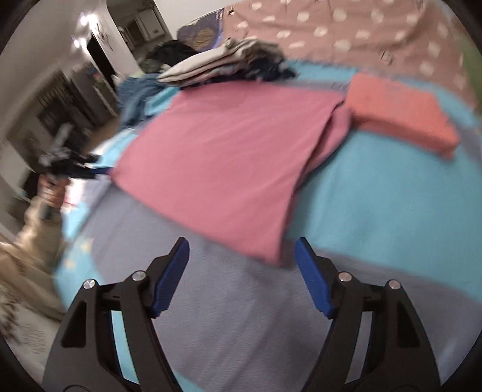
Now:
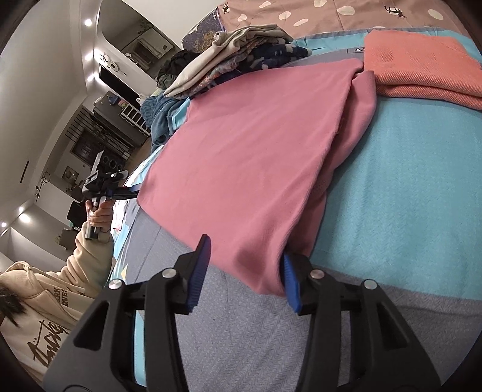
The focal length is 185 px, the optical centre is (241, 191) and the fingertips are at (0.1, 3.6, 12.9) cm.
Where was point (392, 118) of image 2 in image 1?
[358, 143]
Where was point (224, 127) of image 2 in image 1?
[212, 125]
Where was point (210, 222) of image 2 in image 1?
[196, 199]
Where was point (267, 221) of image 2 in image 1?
[256, 203]
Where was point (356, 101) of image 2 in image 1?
[333, 126]
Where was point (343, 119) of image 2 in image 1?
[321, 138]
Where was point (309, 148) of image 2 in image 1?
[291, 155]
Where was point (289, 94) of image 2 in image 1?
[278, 109]
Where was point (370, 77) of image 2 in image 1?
[348, 111]
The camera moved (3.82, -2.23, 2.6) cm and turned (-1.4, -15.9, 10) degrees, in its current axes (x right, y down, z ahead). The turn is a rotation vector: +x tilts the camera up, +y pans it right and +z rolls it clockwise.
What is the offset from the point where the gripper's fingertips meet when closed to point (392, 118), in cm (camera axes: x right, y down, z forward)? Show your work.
In image 1: (358, 143)
Lens distortion: too large to triangulate
Depth ≈ 11.2 cm
Right of the camera ≈ 13.3 cm
Down from the camera ≈ -6.4 cm
From the fingertips = (right, down, depth) − fingertips = (13.3, -6.4, 11.2) − (0.1, 3.6, 12.9) = (13.2, -10.0, -1.7) cm
Between the fingers? no
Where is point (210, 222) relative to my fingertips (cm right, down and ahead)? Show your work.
In image 1: (196, 199)
Lens distortion: small
Without the rotation = (196, 199) rotated by (1.4, 15.9, -10) degrees = (250, 197)
Shift in x = 250 − 210 = 40 px
Pixels from centre = 250 − 241 = 9 px
Depth = (focal length × move right − pixels from centre × move ahead) / shift = (185 × 3.82 − 9 × 2.6) / 40 = (706.7 − 23.4) / 40 = 683.3 / 40 = 17.1 cm
Right of the camera = (x − centre x) × depth / focal length = (210 − 241) × 17.1 / 185 = -2.9 cm
Down from the camera = (y − centre y) × depth / focal length = (222 − 191) × 17.1 / 185 = 2.9 cm
From the fingertips = (right, down, depth) − fingertips = (-2.9, 2.9, 17.1) − (0.1, 3.6, 12.9) = (-3.0, -0.7, 4.2) cm
Between the fingers? no
